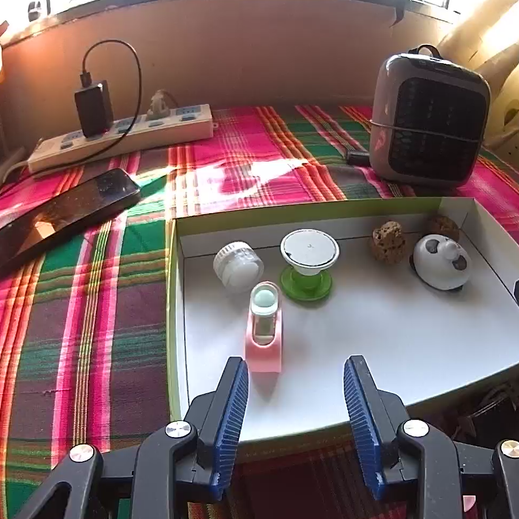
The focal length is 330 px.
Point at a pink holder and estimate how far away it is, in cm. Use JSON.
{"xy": [263, 353], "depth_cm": 15.5}
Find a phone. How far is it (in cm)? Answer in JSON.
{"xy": [99, 198], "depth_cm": 25.6}
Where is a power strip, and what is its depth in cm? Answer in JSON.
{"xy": [188, 123], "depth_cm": 34.9}
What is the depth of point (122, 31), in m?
0.346
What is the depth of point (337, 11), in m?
0.394
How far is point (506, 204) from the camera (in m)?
0.321
